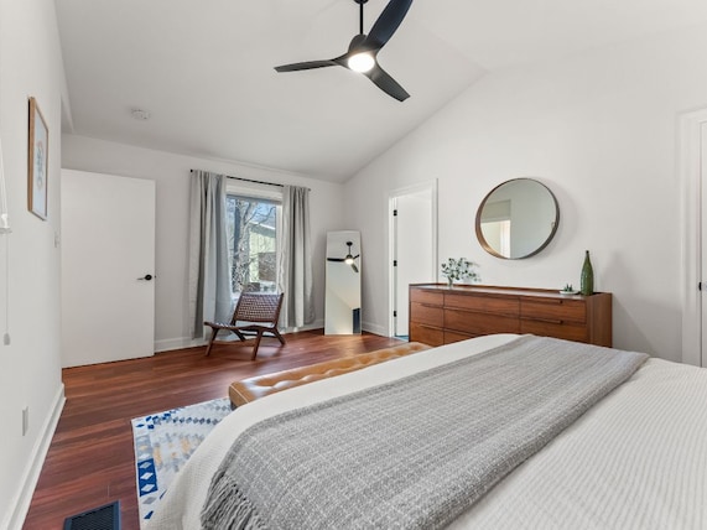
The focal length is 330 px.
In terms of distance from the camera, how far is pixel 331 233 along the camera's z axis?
503 centimetres

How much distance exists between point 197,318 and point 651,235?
14.7 ft

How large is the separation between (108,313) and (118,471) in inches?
87.9

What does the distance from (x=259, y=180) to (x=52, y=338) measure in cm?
297

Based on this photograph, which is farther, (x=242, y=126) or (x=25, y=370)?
(x=242, y=126)

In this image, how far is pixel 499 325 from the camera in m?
2.87

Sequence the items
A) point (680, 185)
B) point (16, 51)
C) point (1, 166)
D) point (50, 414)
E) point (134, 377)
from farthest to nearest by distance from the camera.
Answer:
point (134, 377)
point (680, 185)
point (50, 414)
point (16, 51)
point (1, 166)

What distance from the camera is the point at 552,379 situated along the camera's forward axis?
1226mm

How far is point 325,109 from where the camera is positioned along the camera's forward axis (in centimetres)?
361

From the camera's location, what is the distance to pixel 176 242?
3924mm

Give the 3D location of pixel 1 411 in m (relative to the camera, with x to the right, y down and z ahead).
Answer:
(-1.26, 0.52, 1.17)

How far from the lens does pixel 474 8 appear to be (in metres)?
2.56

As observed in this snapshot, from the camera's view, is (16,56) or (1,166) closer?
(1,166)

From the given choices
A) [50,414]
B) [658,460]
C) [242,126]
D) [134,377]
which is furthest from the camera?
[242,126]

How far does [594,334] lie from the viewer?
249 centimetres

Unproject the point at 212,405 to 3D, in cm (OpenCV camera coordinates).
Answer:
(-102, 101, 238)

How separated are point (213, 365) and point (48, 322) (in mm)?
1492

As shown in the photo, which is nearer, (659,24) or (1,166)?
(1,166)

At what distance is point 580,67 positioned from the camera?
2.87 metres

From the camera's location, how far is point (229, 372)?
10.1ft

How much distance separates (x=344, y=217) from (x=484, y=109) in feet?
8.44

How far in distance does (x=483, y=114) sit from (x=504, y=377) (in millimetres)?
3140

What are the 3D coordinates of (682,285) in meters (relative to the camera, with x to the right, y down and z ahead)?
(2.36, 0.14, 2.41)
